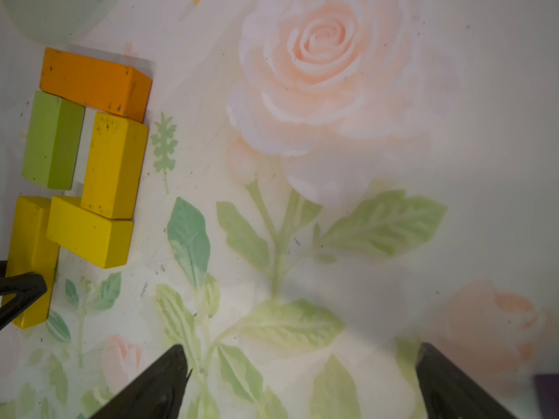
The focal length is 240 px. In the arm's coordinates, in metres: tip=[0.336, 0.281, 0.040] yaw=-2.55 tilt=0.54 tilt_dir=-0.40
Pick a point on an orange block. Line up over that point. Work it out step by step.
Orange block: at (95, 83)
Spot straight below the gripper: (320, 319)
Offset right in the image ~ -0.143 m
Offset up in the image ~ 0.129 m
Image right, in the arm's axes = (cos(yaw), sin(yaw)) = (cos(-2.55), sin(-2.55)) = (-0.830, -0.558)
Image up, in the arm's axes = (-sin(yaw), cos(yaw)) = (0.558, -0.830)
Move = offset right * image right + offset up * image up = -0.143 * (-0.830, -0.558) + 0.129 * (0.558, -0.830) = (0.191, -0.027) m
Target = tip + move = (0.336, 0.281) + (0.191, -0.027) = (0.527, 0.254) m
Distance to move = sqrt(0.191**2 + (-0.027)**2) = 0.193 m
Lined up already (within 0.02 m)? 0.193 >= 0.02, so no
